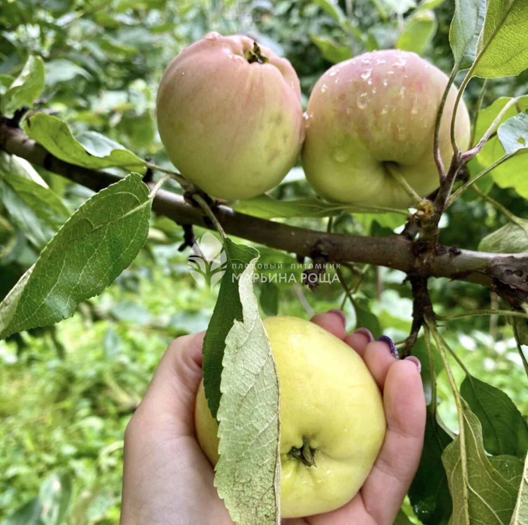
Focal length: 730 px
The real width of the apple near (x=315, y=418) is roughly 0.075 m.
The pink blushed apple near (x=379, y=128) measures 0.071 m across.
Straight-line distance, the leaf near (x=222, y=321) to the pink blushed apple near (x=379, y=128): 0.100 m.
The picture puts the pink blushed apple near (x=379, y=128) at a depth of 0.296 m.
